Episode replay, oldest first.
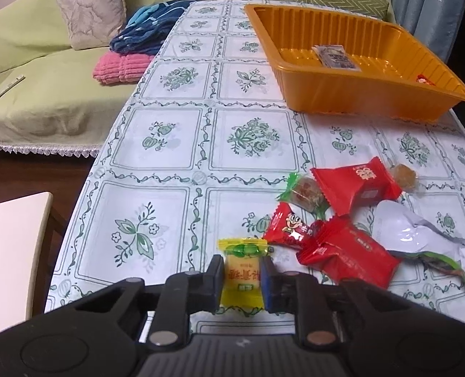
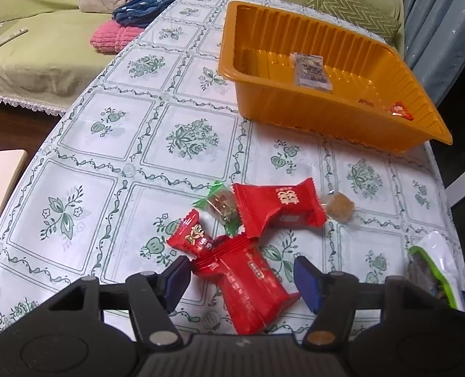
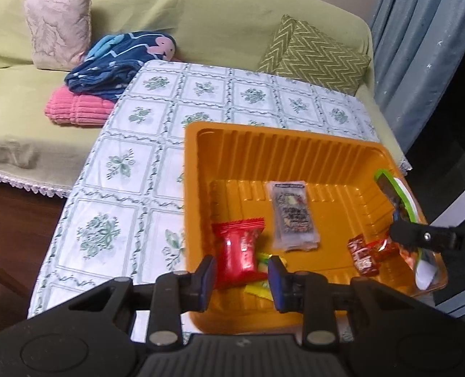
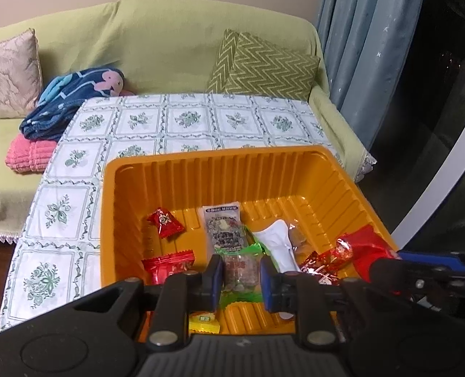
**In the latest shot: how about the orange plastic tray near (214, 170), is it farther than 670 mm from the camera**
No.

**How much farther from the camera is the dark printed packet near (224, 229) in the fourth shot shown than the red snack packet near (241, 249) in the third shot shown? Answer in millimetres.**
41 mm.

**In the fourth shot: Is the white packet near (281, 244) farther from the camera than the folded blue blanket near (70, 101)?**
No.

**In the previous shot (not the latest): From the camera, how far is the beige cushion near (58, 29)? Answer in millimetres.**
851 mm.

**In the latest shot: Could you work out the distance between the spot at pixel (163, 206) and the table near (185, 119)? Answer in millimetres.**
206 mm.

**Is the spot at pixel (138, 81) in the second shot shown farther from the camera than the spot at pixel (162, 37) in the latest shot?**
No.

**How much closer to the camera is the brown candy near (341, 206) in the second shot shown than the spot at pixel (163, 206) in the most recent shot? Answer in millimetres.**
88 mm.

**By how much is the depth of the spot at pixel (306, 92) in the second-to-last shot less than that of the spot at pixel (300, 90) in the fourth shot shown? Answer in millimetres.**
537 mm.

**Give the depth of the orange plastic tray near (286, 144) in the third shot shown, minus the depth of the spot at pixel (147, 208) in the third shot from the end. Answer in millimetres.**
109 mm.

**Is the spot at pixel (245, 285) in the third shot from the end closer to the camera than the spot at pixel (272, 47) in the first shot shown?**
Yes.

